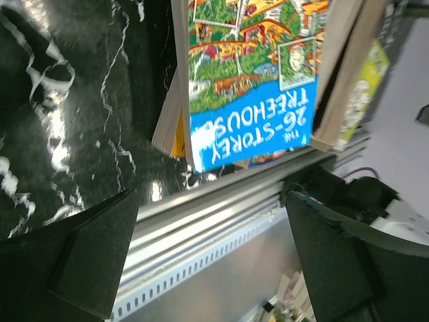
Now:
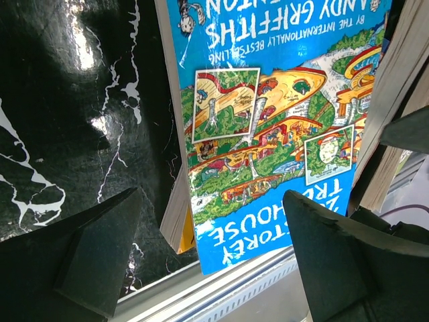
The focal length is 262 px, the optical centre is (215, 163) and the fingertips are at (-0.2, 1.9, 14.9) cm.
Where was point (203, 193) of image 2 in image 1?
[198, 78]
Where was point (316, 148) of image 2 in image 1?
[287, 54]
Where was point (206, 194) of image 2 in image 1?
[201, 81]
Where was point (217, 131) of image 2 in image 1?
[212, 16]
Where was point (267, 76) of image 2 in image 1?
out of view
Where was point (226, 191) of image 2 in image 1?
[217, 82]
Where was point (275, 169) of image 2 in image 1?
[255, 68]
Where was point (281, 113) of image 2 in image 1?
[260, 13]
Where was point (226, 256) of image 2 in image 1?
[214, 154]
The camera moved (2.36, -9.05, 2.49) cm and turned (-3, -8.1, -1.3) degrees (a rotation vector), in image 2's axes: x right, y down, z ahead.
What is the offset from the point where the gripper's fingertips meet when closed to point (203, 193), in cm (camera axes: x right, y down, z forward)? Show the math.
Same point in image 1: (198, 78)
Lens distortion: small
Without the rotation = (198, 78) rotated by (3, 8.1, 1.3) degrees = (237, 62)
Shift in y = 62 - 193 = -131 px
Pixels from centre = 62 - 163 = -101 px
Depth = (focal length · move down - pixels from centre · move ahead) / shift = (262 · (-9.05) - (-101) · 2.49) / (-131) = (-2371.1 - (-251.49)) / (-131) = -2119.61 / (-131) = 16.2 cm
Right of the camera = (x - centre x) · depth / focal length = (203 - 215) · 16.2 / 262 = -0.7 cm
Down from the camera = (y - centre y) · depth / focal length = (193 - 163) · 16.2 / 262 = 1.9 cm
Offset = (right, down, depth) - fingertips = (-0.7, 1.9, 16.2) - (-0.2, 1.9, 14.9) = (-0.5, 0.0, 1.3) cm
Between the fingers? maybe
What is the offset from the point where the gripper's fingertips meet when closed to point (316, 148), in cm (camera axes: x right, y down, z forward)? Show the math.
Same point in image 1: (287, 54)
Lens distortion: small
Without the rotation = (287, 54) rotated by (3, 8.1, 1.3) degrees = (334, 33)
Shift in y = 33 - 148 = -115 px
Pixels from centre = 33 - 163 = -130 px
Depth = (focal length · move down - pixels from centre · move ahead) / shift = (262 · (-9.05) - (-130) · 2.49) / (-115) = (-2371.1 - (-323.7)) / (-115) = -2047.4 / (-115) = 17.8 cm
Right of the camera = (x - centre x) · depth / focal length = (316 - 215) · 17.8 / 262 = 6.9 cm
Down from the camera = (y - centre y) · depth / focal length = (148 - 163) · 17.8 / 262 = -1.0 cm
Offset = (right, down, depth) - fingertips = (6.9, -1.0, 17.8) - (-0.2, 1.9, 14.9) = (7.1, -2.9, 2.9) cm
Between the fingers? no
